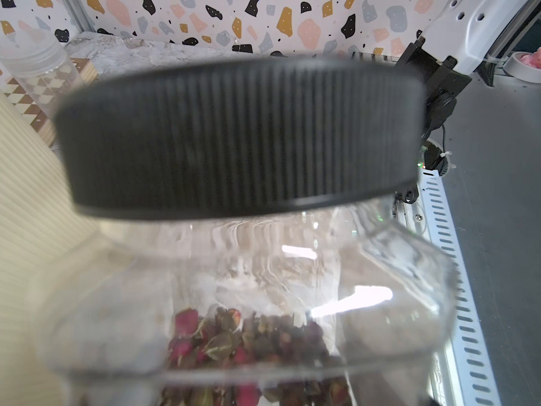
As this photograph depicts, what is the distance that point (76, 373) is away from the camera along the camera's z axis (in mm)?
75

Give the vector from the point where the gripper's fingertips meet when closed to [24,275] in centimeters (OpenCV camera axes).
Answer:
(-12.8, -1.7, 2.2)

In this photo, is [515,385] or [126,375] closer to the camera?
[126,375]

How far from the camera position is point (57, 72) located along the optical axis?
0.231 m

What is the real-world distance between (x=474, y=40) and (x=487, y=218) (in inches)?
9.50

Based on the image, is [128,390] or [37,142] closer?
[128,390]

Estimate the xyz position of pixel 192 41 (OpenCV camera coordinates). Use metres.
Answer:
(-0.208, -0.397, 0.605)

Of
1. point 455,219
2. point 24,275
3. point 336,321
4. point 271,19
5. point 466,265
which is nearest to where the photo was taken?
point 336,321

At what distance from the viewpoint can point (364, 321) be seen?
0.100 m

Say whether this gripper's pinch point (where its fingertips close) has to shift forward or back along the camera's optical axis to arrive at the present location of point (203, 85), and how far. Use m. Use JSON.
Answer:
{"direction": "back", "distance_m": 0.057}

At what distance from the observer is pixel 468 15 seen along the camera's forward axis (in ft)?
0.891

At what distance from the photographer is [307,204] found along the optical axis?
41mm

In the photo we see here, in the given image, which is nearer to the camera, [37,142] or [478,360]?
[37,142]

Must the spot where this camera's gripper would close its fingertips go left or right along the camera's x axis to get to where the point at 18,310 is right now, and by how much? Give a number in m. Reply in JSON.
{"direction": "left", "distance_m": 0.124}

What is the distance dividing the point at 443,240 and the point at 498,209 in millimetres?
125

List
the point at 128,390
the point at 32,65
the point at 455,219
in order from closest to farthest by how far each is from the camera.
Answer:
the point at 128,390, the point at 32,65, the point at 455,219

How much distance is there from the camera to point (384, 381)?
66 mm

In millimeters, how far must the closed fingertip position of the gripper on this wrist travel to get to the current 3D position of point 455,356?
300

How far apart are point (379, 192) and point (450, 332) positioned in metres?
0.336

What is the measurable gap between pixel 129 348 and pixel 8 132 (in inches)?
5.76

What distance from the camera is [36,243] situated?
0.128 meters

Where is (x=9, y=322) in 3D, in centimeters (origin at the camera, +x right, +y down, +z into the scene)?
(-12.7, 5.5, 10.2)

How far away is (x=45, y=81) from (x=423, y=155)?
0.543m

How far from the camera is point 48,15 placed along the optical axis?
522 millimetres

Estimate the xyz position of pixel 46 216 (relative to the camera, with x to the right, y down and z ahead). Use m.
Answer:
(-0.147, 0.008, 0.141)

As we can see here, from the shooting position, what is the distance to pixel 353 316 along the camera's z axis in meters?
0.099

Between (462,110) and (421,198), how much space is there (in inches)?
10.89
